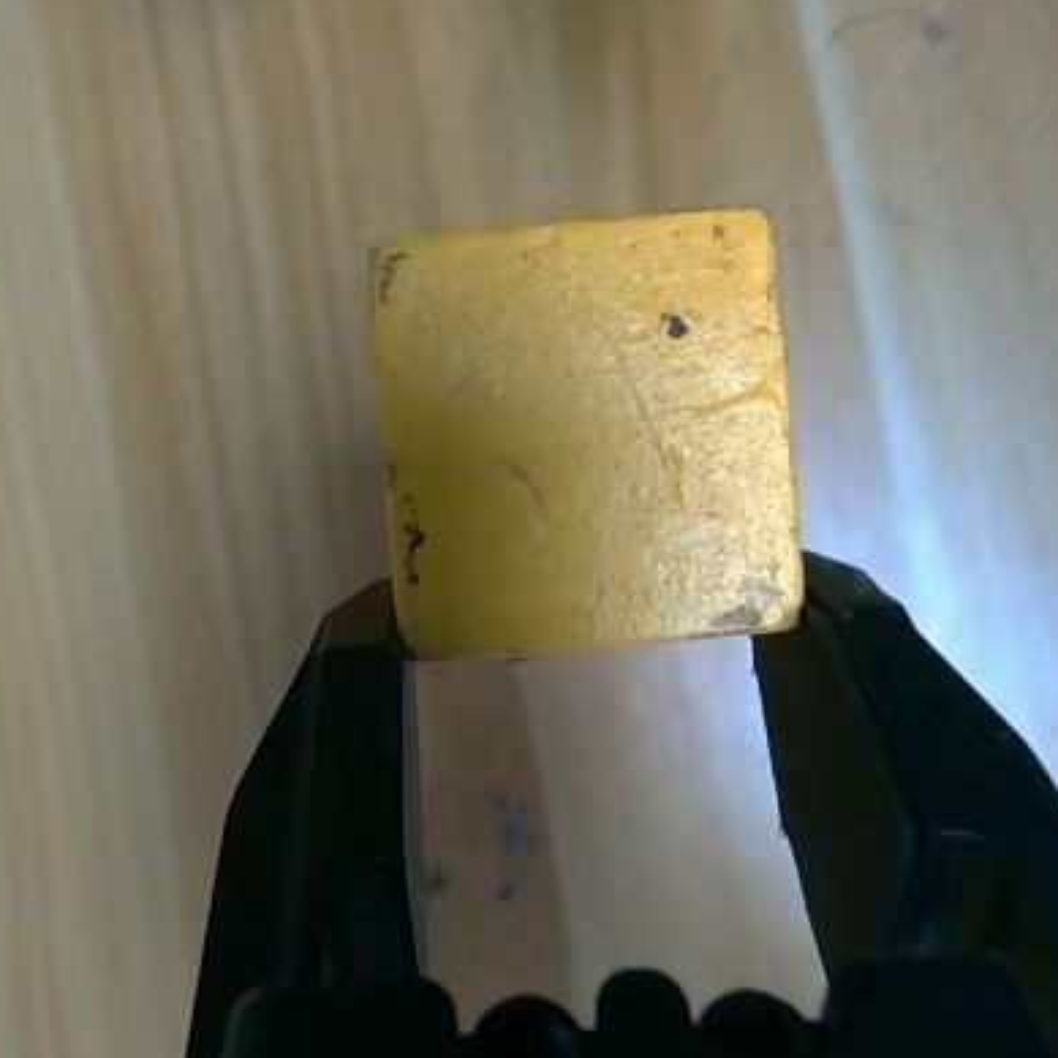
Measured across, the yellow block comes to 3.6 centimeters.
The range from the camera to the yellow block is 9.7 centimeters.
